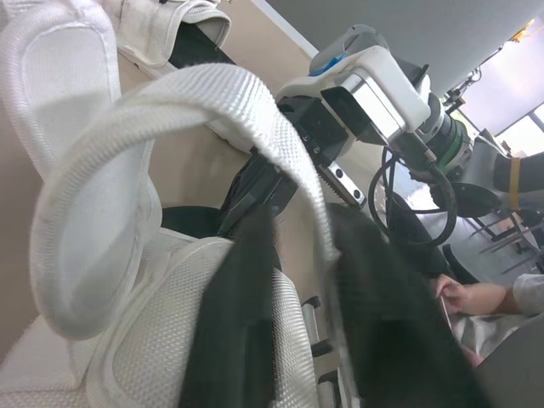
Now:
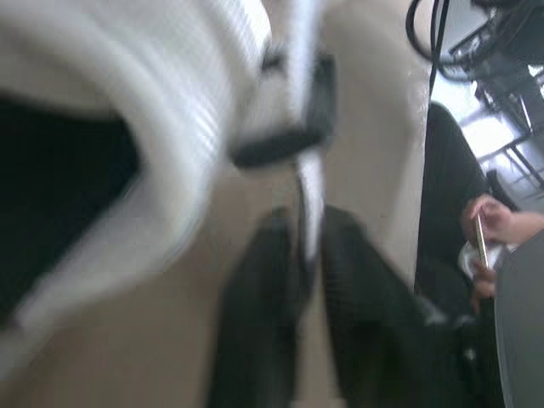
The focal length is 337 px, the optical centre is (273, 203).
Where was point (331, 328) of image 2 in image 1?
on the gripper
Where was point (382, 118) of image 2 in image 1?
hidden
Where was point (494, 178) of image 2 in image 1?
[448, 250]
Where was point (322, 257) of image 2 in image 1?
on the gripper
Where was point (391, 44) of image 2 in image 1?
hidden
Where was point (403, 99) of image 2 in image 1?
hidden
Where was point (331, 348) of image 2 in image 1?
on the gripper
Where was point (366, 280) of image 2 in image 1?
on the gripper
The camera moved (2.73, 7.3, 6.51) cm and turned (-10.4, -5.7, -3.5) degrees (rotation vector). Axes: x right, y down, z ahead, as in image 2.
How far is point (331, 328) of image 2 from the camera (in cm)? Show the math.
Same point in image 1: it moves with the camera, so can't triangulate
Depth ~ 6.8 cm
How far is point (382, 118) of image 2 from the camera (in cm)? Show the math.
Same point in image 1: hidden, so can't triangulate
Depth ~ 25.2 cm
